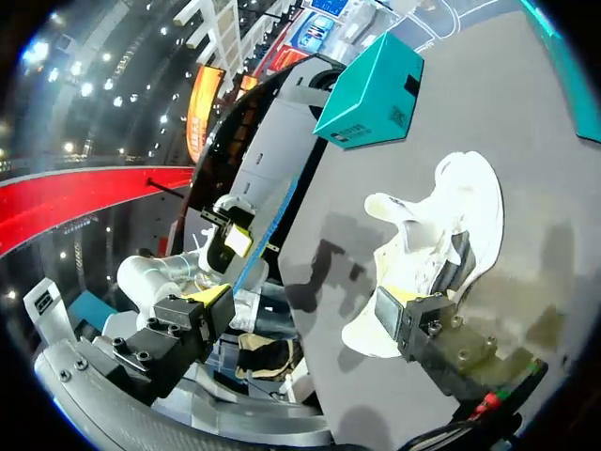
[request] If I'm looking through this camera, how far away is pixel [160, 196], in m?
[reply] 4.883 m
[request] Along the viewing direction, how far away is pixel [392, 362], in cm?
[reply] 22.4 cm
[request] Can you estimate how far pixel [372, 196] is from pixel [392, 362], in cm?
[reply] 26.2 cm
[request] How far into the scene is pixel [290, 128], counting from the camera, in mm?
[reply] 2442 mm
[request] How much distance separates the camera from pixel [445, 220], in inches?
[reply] 6.2 in
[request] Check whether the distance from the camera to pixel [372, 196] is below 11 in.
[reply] yes
